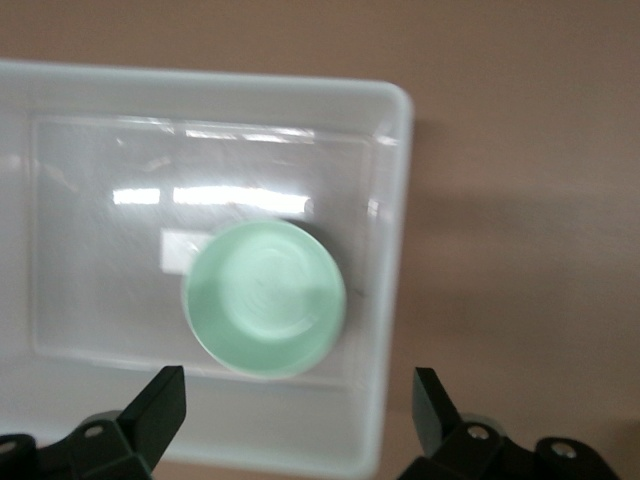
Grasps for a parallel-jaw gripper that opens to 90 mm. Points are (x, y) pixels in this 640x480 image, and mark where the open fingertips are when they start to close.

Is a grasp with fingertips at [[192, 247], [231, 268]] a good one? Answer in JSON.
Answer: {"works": true}

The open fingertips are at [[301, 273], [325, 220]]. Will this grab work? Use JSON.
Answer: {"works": true}

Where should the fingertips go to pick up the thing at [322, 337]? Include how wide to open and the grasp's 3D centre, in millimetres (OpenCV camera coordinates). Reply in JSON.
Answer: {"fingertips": [[208, 356], [239, 309]], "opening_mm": 49, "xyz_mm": [-83, 74, 322]}

